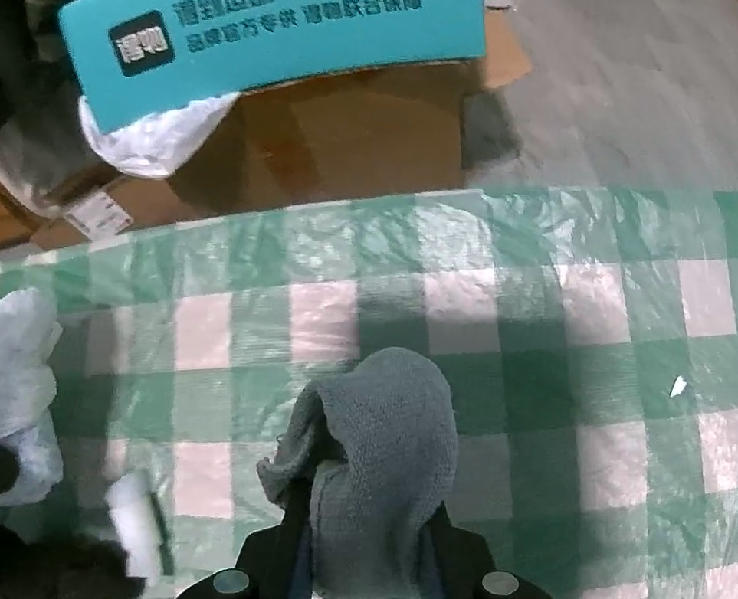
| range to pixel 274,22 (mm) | 322 |
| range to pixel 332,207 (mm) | 211 |
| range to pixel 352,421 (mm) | 100 |
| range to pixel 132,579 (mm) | 167 |
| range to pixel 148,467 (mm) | 197 |
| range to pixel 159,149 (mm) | 374 |
